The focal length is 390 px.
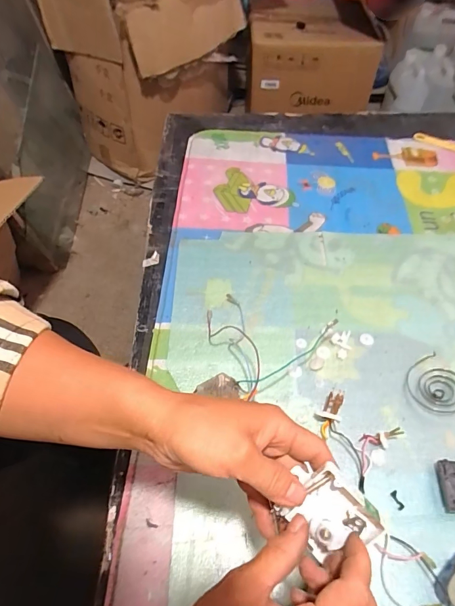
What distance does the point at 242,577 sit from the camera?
0.22 m

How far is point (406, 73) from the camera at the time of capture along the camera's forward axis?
123.9 cm

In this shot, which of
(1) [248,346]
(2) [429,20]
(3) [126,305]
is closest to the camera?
(1) [248,346]

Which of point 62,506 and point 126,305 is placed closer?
point 62,506

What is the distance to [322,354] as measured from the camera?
543mm

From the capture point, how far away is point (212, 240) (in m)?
0.69

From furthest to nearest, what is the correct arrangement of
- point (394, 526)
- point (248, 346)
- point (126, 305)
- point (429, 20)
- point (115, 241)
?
point (429, 20) → point (115, 241) → point (126, 305) → point (248, 346) → point (394, 526)

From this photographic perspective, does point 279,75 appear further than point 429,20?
No

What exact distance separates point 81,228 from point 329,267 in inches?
29.85

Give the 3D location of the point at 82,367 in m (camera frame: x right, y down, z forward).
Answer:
(-0.106, 0.048, 0.287)

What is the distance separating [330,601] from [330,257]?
21.32 inches

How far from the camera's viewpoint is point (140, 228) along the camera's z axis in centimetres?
112.1

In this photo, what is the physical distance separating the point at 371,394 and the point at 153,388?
34.2 centimetres

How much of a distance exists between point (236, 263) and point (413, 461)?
0.39 meters

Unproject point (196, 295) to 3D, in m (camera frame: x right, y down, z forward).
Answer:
(-0.048, -0.011, 0.622)

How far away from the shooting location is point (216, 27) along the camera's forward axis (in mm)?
978

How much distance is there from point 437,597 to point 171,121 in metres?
0.97

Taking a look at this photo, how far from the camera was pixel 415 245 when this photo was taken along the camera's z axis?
677mm

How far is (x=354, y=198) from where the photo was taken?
2.499 feet

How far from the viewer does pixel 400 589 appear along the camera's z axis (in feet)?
1.21

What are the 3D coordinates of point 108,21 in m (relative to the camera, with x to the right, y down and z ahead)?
(-0.250, -0.596, 0.882)

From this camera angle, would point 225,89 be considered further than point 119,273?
Yes

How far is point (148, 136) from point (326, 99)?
1.702 feet
